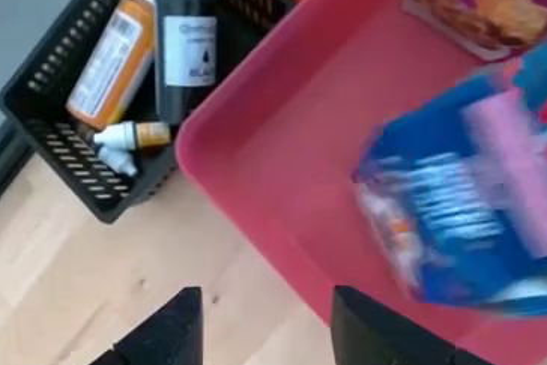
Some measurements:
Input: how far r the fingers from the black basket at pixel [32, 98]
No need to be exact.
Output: about 250 mm
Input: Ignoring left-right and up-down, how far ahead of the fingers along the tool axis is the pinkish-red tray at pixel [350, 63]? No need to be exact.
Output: about 202 mm
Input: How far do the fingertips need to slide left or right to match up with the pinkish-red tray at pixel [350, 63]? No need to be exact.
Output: 67 mm to the right
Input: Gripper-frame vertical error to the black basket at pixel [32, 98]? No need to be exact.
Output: 22 mm up
